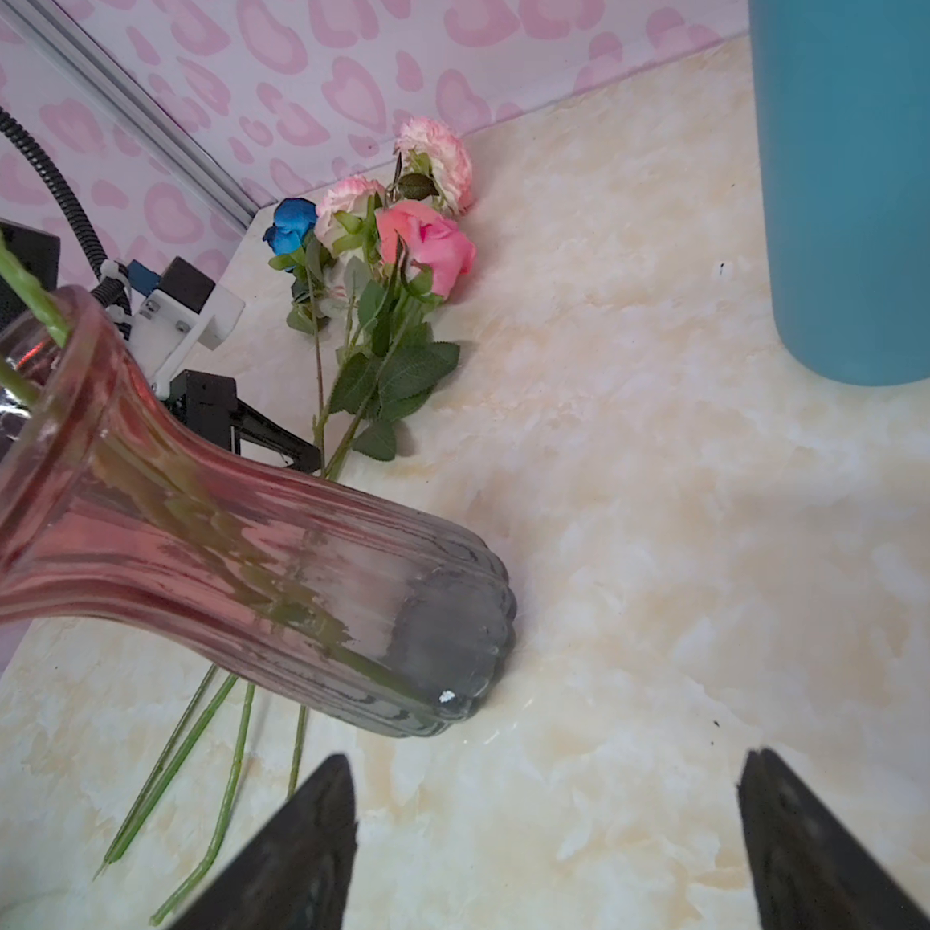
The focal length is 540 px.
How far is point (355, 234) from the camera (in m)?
0.479
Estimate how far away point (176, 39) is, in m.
0.585
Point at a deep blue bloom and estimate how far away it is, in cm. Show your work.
Location: (295, 217)
Endpoints: (276, 254), (304, 198)
Size in the image = sqrt((304 - 276)^2 + (254 - 198)^2) = 63 px
Real size: about 5.7 cm
Depth = focal length * real size / size in the image = 540 * 5.7 / 63 = 48.9 cm
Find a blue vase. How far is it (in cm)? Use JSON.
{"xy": [911, 86], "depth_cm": 14.6}
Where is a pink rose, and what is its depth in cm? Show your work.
Location: (439, 246)
Endpoints: (377, 215), (467, 272)
Size in the image = sqrt((467 - 377)^2 + (272 - 215)^2) = 107 px
Real size: about 8.4 cm
Depth = focal length * real size / size in the image = 540 * 8.4 / 107 = 42.4 cm
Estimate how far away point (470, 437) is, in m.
0.365
